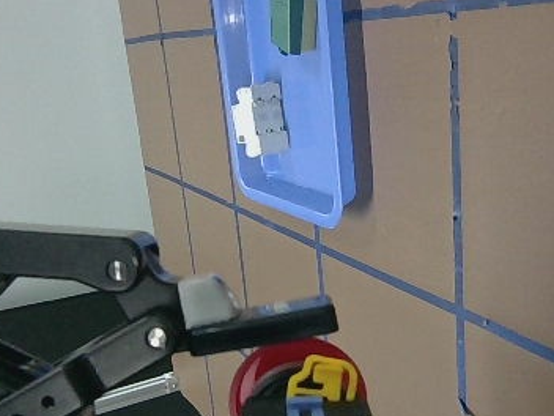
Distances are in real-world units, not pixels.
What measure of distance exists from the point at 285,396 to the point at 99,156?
2.24m

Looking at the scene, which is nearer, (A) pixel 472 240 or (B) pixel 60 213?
(A) pixel 472 240

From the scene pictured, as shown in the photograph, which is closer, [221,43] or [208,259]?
[221,43]

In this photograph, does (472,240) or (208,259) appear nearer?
(472,240)

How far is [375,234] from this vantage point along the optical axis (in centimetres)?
69.4

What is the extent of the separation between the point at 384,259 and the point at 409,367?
10.5cm

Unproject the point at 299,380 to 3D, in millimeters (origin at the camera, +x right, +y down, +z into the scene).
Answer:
(5, 41, 173)

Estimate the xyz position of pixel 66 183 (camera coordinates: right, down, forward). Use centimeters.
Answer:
(-66.4, -7.7, 230.5)

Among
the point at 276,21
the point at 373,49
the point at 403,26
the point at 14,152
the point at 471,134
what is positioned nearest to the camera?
the point at 471,134

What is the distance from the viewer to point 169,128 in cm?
123.5

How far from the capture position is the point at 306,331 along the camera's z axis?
0.18 m

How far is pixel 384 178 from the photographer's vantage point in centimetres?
66.2

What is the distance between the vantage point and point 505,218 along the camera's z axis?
0.53 meters

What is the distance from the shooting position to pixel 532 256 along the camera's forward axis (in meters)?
0.51

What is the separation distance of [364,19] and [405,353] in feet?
1.00

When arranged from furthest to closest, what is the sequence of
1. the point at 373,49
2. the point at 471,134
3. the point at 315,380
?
the point at 373,49, the point at 471,134, the point at 315,380

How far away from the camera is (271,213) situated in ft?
2.99

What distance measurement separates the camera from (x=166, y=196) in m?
1.33

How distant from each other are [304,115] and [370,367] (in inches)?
10.71

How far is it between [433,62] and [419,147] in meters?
0.07

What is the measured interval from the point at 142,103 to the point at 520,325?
95.5 cm

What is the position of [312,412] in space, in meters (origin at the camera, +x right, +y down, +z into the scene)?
(0.008, 0.045, 0.161)

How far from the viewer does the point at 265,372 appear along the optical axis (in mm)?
181
